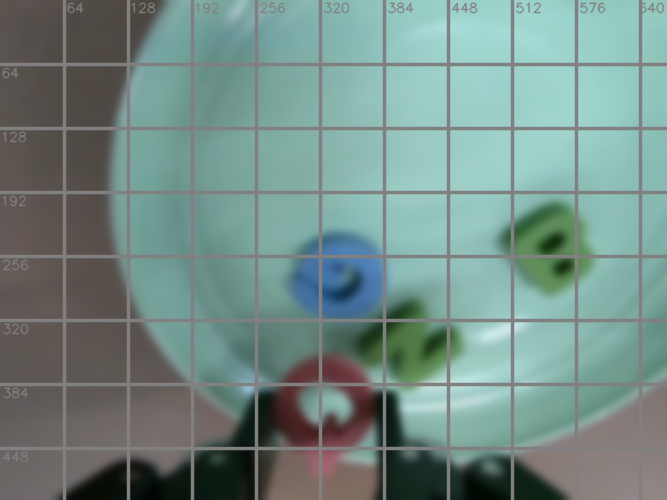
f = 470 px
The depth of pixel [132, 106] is 11.3 centimeters.
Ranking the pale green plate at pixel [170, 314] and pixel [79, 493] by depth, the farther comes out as the pale green plate at pixel [170, 314].
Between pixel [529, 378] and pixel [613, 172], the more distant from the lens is pixel [529, 378].
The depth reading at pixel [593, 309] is 17.4 centimeters.
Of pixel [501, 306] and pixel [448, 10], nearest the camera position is pixel [448, 10].
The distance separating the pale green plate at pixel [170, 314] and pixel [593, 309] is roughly 15.2 centimeters.
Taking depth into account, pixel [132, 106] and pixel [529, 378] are 17.1 centimeters apart.
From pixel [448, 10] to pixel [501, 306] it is 10.5 centimeters.
